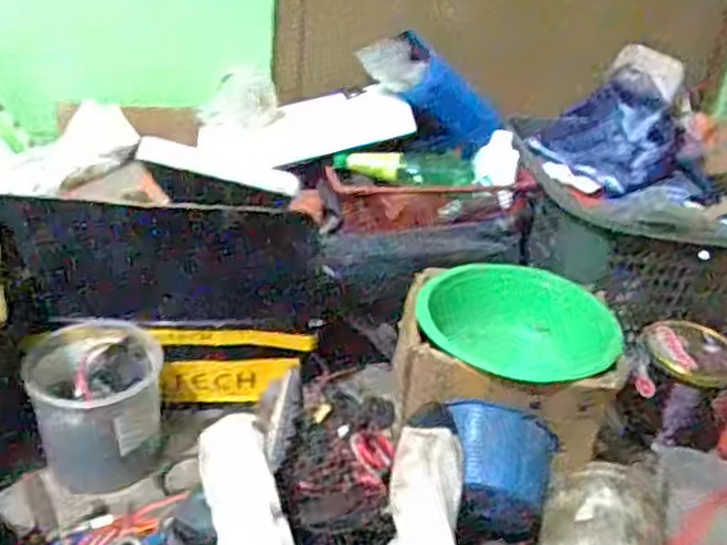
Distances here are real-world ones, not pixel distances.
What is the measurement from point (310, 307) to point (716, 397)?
602 millimetres

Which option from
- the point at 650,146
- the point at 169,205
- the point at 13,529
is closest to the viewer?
the point at 13,529

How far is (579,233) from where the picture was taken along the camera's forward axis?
1.17 metres

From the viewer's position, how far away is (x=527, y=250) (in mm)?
1243

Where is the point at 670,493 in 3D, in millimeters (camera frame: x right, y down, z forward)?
(440, 317, 1072)

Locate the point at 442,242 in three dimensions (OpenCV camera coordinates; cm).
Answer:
(12.9, -4.9, 122.0)

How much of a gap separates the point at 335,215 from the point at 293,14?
0.35m

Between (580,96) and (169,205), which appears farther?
(580,96)

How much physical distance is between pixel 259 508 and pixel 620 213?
0.67 m

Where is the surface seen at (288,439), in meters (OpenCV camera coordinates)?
(-0.104, 0.232, 1.037)

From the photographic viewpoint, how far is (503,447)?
2.969 ft

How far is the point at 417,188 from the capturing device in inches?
47.25

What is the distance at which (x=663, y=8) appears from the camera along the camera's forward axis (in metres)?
1.44

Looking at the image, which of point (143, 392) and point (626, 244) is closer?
point (143, 392)

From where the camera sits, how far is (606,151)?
1.37 meters

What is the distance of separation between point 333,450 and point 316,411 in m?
0.07

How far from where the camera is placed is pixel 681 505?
1068 mm

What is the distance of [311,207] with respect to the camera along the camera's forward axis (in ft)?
3.91

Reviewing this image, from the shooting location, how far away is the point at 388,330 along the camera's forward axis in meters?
1.20

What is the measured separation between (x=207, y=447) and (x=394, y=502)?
21.6cm

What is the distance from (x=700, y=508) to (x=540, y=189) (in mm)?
524

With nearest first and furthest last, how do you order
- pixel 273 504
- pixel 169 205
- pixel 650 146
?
1. pixel 273 504
2. pixel 169 205
3. pixel 650 146
